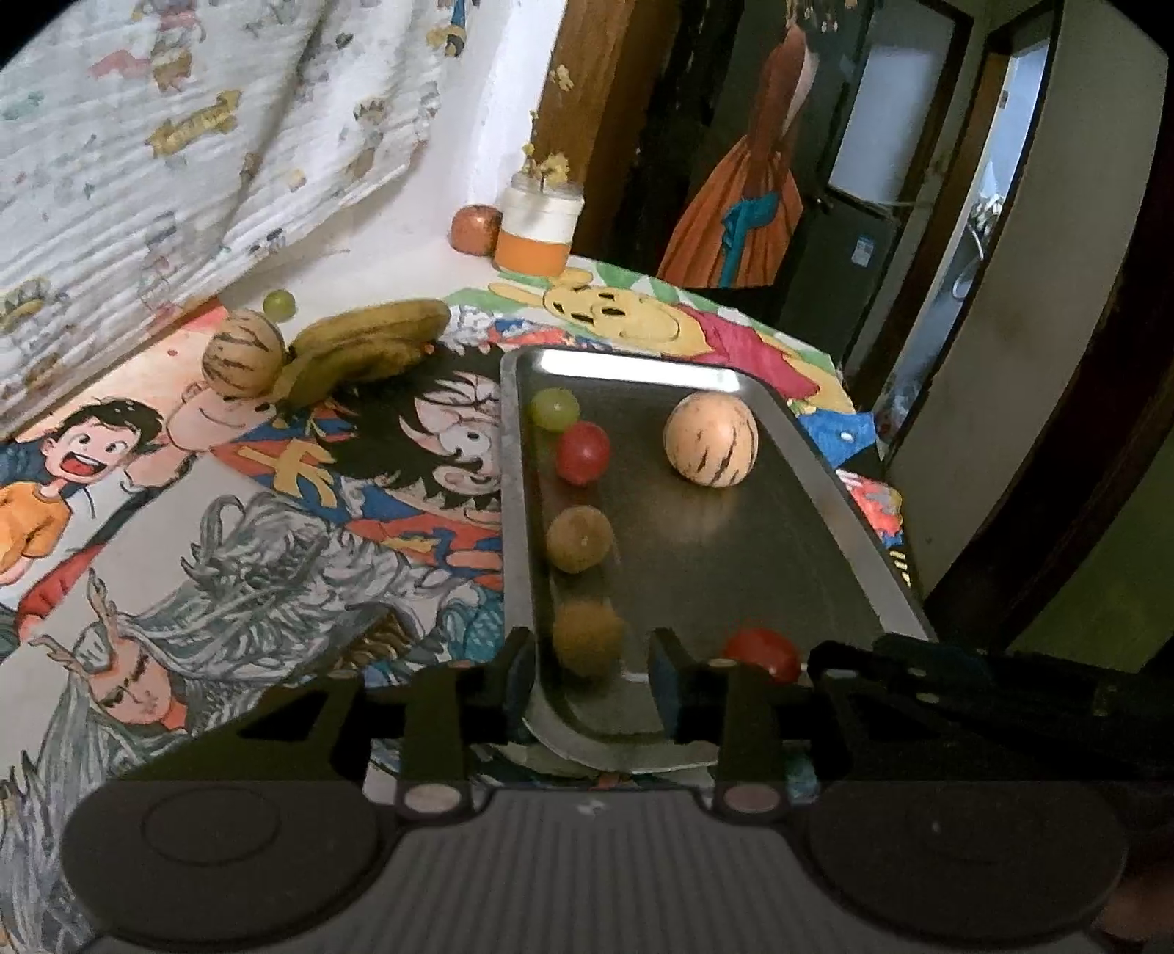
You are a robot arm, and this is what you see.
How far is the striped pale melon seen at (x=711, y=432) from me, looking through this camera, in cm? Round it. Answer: 28 cm.
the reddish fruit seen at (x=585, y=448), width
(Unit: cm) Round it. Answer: 3 cm.
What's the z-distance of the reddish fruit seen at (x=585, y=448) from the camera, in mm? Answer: 275 mm.
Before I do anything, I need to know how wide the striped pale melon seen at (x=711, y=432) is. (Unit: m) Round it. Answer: 0.05 m.
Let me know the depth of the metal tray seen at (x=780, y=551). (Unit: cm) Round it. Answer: 28 cm.
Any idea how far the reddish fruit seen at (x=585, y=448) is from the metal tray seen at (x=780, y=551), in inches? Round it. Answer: 5 in.
